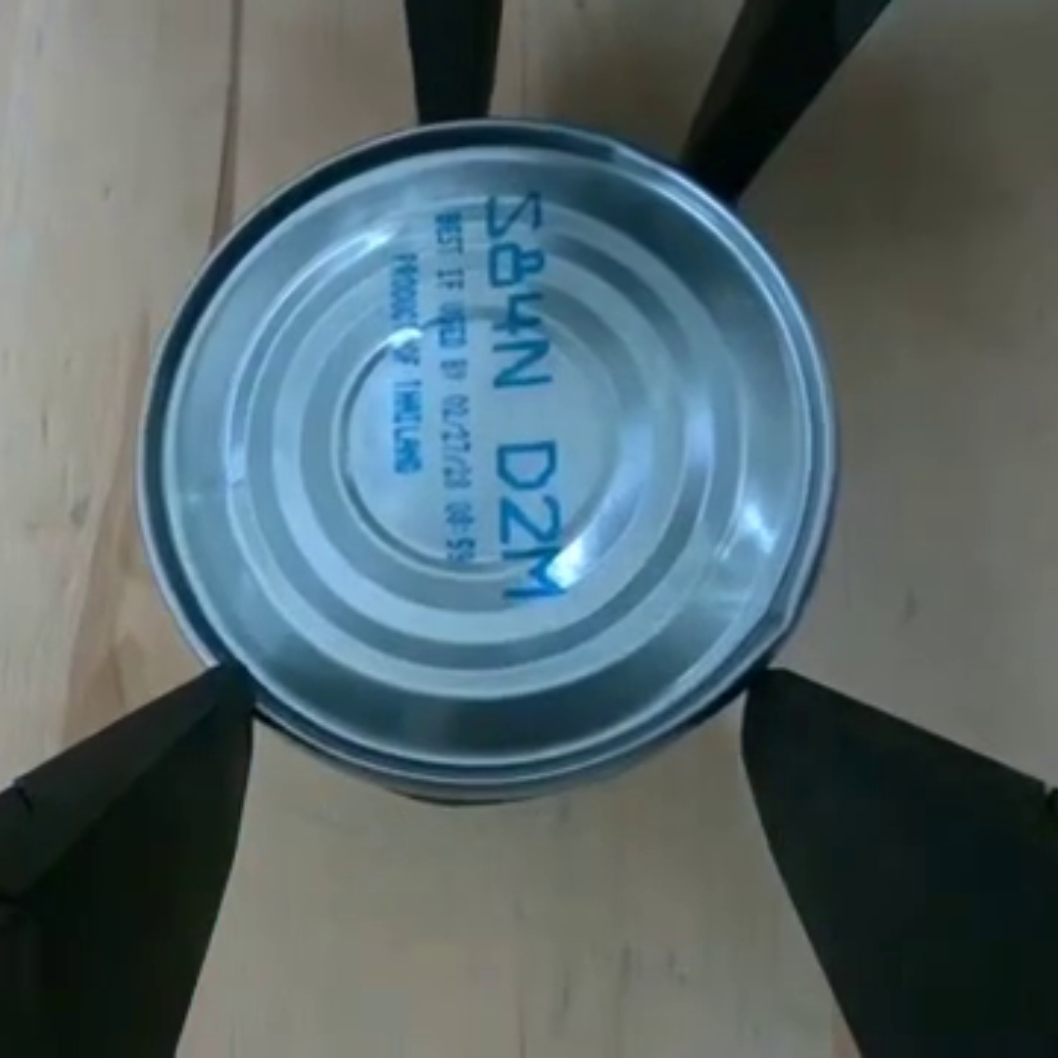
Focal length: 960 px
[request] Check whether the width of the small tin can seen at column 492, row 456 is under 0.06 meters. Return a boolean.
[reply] false
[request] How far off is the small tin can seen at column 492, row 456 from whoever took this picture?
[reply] Looks like 0.097 meters.
